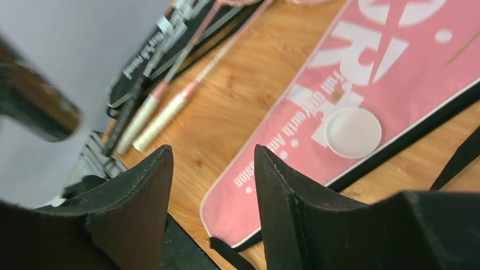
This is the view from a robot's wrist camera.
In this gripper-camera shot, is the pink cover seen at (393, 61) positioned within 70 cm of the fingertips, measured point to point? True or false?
True

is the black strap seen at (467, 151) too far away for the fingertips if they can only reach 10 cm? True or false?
True

